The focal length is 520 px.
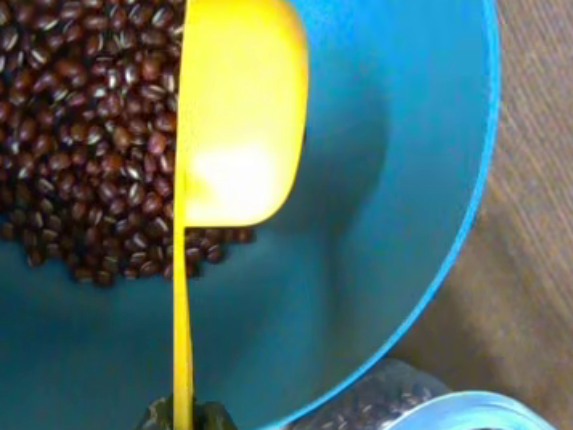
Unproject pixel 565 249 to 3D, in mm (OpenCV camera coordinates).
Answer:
(140, 18, 294)

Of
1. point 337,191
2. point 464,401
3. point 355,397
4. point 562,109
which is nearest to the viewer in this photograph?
point 337,191

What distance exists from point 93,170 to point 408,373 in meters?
0.173

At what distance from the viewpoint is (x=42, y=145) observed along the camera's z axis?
156 millimetres

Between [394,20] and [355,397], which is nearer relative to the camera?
[394,20]

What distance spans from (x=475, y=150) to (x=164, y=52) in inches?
3.75

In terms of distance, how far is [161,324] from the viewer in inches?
6.94

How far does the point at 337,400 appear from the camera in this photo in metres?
0.250

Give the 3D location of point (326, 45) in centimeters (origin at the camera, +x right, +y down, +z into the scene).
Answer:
(1.2, -5.3, 16.9)

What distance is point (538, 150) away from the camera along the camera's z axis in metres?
0.273

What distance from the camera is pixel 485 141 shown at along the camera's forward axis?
0.137 meters

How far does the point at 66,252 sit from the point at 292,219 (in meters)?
0.080

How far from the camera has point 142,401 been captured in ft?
0.484

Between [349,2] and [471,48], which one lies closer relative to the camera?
[471,48]

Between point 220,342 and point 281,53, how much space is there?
94 millimetres

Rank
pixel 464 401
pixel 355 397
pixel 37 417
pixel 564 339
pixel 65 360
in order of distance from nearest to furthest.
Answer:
pixel 37 417 < pixel 65 360 < pixel 464 401 < pixel 355 397 < pixel 564 339

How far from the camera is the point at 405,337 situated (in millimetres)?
276

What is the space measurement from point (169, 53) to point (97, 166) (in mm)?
43

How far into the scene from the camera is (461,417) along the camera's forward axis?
0.200 meters

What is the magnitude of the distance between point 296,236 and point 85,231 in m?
0.073

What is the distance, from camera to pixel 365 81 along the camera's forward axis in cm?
16.4

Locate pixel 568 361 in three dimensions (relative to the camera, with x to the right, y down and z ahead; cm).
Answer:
(15.4, 8.2, 31.5)

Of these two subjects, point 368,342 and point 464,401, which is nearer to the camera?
point 368,342
